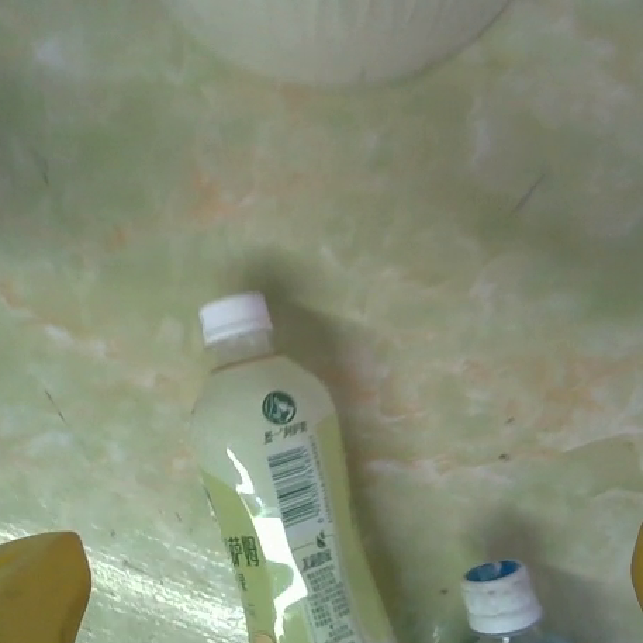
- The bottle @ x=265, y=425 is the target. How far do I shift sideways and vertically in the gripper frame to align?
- left 1.3 in; down 1.8 in
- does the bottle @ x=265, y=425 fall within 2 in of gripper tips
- no
